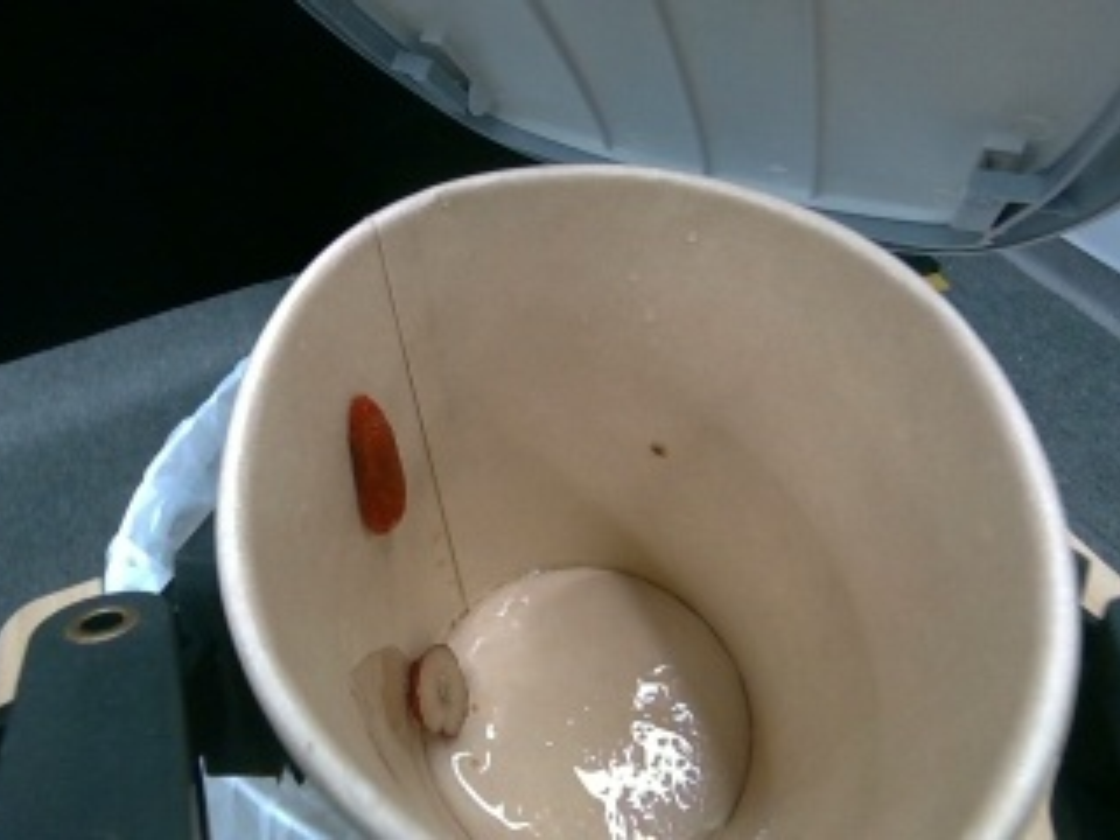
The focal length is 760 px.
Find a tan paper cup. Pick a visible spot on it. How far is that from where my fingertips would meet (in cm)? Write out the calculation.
Where the fingertips would meet: at (579, 464), depth ≈ 11.2 cm
Tan paper cup: at (698, 404), depth ≈ 12.5 cm
Ahead = object depth − fingertip depth = 12.5 − 11.2 = 1.3 cm
Right of the fingertips ≈ 2.0 cm
Down from the fingertips ≈ -0.9 cm
Total distance = √(ahead² + right² + down²) = √(1.3² + 2.0² + (-0.9)²) = 2.5 cm
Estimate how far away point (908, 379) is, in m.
0.09
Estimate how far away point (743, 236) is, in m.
0.09
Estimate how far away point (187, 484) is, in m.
0.20
